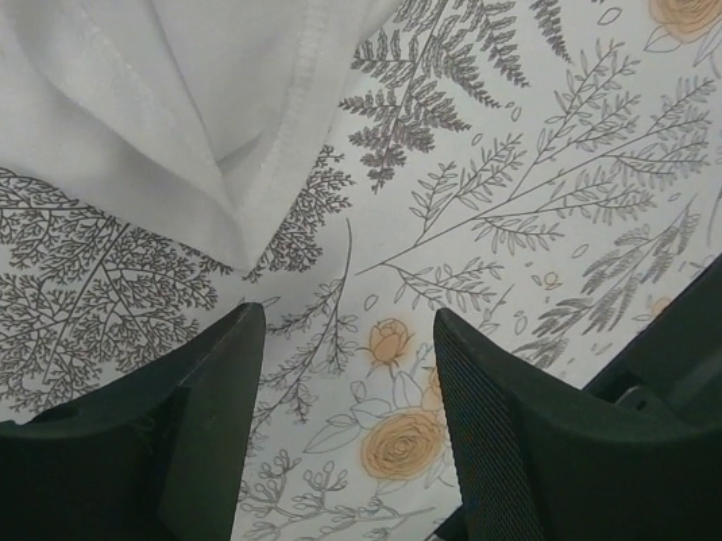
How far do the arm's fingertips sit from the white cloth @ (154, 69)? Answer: roughly 8.0 cm
